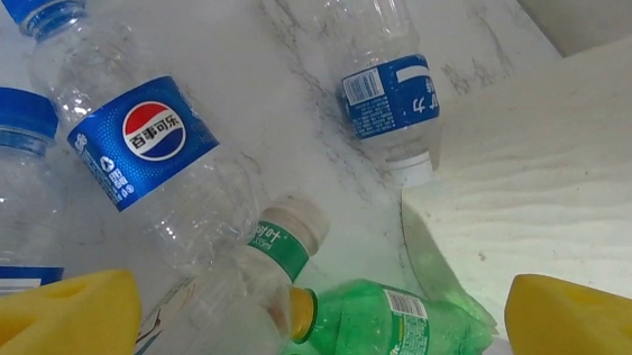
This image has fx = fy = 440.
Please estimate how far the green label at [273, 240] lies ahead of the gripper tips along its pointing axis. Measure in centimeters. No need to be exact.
12 centimeters
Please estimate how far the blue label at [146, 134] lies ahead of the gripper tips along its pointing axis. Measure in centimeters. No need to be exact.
10 centimeters
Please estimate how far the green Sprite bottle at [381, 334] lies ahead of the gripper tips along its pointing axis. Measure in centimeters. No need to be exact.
11 centimeters
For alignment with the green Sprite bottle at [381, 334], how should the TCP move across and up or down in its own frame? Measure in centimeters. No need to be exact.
3 centimeters right, then 15 centimeters down
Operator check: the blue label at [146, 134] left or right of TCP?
left
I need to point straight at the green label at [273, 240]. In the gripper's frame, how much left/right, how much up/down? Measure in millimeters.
28 millimeters left, then 88 millimeters down
